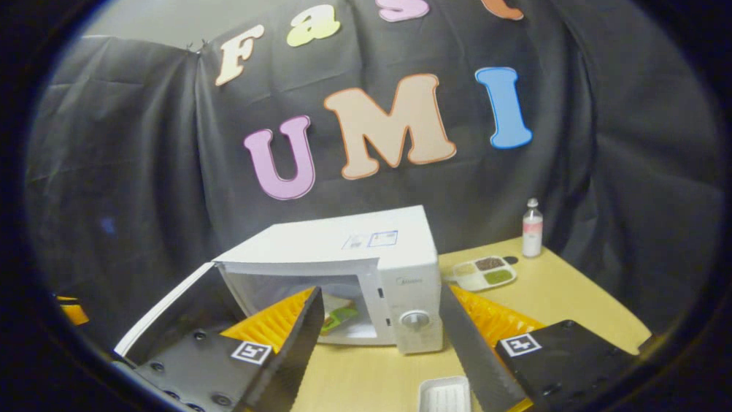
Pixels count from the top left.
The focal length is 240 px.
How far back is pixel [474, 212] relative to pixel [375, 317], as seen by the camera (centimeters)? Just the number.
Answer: 37
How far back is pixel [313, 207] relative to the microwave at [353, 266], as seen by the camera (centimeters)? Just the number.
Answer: 46
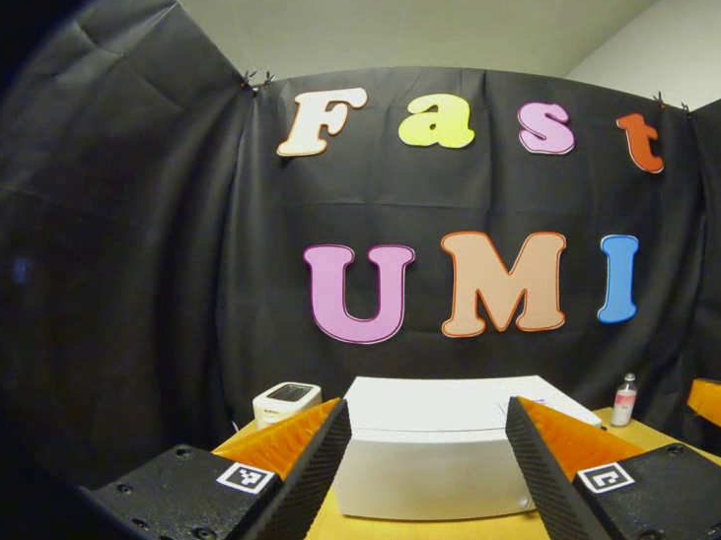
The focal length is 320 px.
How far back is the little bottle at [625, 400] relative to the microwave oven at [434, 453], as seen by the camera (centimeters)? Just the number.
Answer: 17
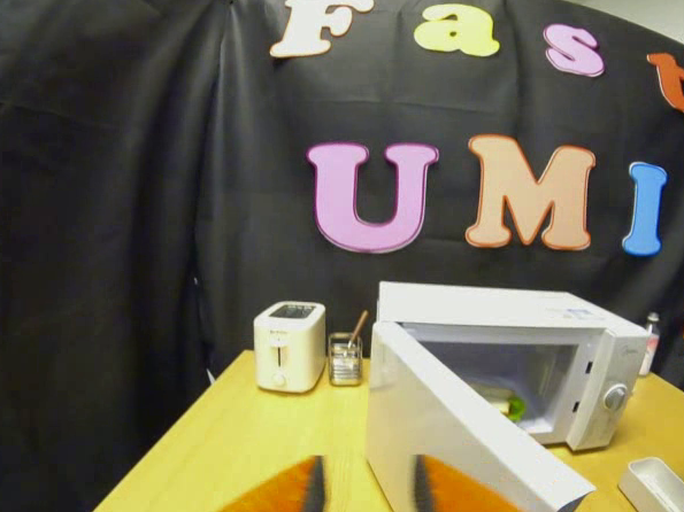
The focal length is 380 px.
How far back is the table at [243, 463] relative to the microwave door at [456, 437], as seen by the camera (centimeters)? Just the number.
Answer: 22
